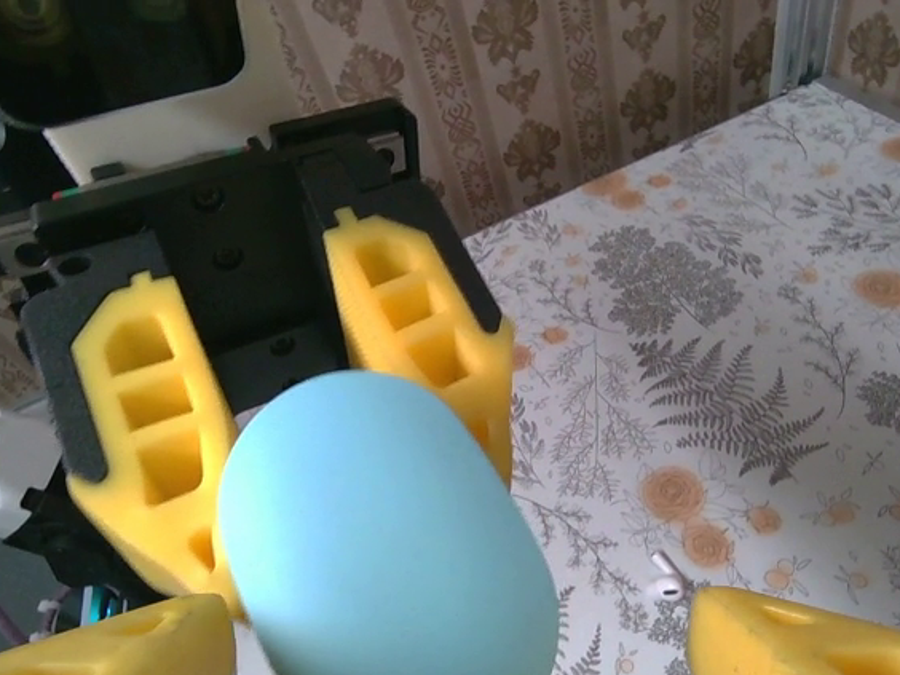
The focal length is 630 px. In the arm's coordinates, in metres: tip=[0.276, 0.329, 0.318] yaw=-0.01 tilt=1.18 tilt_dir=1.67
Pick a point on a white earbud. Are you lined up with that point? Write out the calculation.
White earbud: at (664, 583)
Spot straight below the gripper: (461, 619)
Gap right in the picture ≈ 0.053 m
Gap up in the picture ≈ 0.122 m
Picture right, in the arm's axes = (cos(yaw), sin(yaw)) = (cos(-0.01), sin(-0.01)) = (1.000, -0.010)
Picture up, in the arm's axes = (-sin(yaw), cos(yaw)) = (0.010, 1.000)
Move = gap right · picture right + gap up · picture up = 0.053 · (1.000, -0.010) + 0.122 · (0.010, 1.000) = (0.054, 0.121) m
New position = tip + move = (0.276, 0.329) + (0.054, 0.121) = (0.330, 0.450) m
Length of the move = √(0.054² + 0.121²) = 0.133 m
Lined up (within 0.02 m)? 0.133 ≥ 0.02, so no
